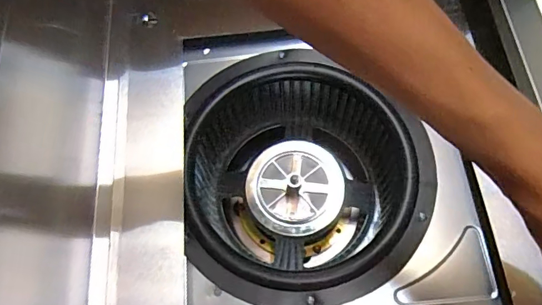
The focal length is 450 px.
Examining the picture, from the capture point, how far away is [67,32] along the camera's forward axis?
559 mm

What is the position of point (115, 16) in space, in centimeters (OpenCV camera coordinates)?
(-19.9, -17.3, 55.5)

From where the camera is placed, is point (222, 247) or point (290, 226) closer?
point (222, 247)

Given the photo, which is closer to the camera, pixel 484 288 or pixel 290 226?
pixel 484 288

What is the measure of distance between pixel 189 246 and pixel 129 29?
11.50 inches

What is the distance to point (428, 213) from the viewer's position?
46.3cm

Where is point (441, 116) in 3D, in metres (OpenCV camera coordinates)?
(0.084, -0.018, 0.222)

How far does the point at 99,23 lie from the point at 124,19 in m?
0.030

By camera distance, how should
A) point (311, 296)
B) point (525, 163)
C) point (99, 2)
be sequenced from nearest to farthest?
point (525, 163)
point (311, 296)
point (99, 2)

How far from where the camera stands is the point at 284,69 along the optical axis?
0.539 meters

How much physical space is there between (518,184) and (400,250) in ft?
0.824

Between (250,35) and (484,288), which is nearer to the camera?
(484,288)

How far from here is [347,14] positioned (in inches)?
8.34

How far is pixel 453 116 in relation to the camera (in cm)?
21.6

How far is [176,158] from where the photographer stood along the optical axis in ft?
2.889

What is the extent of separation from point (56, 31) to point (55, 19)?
0.058 ft

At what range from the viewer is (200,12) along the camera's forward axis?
1.777 feet

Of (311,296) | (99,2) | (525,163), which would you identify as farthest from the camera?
(99,2)

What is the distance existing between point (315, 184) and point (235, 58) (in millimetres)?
186

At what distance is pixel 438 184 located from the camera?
1.534ft

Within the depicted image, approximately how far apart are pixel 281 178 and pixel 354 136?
0.110 m

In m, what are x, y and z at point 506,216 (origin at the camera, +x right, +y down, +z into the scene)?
(0.352, 0.095, 0.680)

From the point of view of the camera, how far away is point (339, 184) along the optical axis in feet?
1.844
